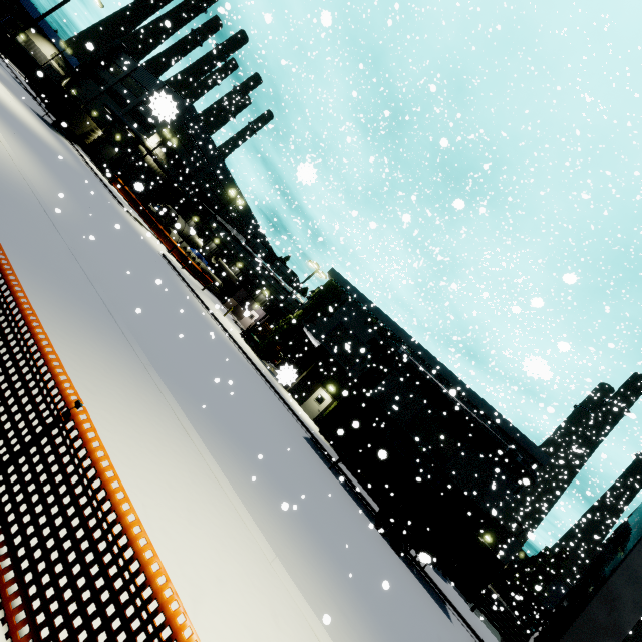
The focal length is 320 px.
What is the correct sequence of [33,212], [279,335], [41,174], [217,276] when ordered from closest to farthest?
[33,212] → [41,174] → [279,335] → [217,276]

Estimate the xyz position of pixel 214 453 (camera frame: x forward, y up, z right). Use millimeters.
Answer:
(7746, -3207, -2578)

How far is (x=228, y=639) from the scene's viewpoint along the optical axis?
373cm

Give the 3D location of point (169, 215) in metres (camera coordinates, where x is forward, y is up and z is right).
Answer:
(40.31, 13.29, -19.09)

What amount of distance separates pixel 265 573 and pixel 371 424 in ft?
46.2

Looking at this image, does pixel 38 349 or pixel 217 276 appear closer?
pixel 38 349

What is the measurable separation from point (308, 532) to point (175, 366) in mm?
6258

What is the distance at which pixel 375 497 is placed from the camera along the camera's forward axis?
17719mm

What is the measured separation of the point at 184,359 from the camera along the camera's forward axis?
1143cm

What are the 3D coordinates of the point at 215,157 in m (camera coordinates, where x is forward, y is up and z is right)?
(50.66, 25.72, -16.70)

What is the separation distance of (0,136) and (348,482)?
23.5 m

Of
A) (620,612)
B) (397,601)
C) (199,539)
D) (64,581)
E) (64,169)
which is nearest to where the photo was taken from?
(620,612)

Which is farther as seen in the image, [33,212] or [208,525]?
[33,212]

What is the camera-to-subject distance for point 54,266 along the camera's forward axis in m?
7.61

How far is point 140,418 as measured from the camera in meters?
5.72

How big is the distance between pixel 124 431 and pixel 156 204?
5324 cm

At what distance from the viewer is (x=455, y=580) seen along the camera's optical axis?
15.5 m

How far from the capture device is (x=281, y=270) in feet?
153

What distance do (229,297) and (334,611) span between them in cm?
3932

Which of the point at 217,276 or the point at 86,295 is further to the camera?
the point at 217,276

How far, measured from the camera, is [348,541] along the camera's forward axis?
11.3 meters

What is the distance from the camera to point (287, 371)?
2.47m

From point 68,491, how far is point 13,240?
697cm
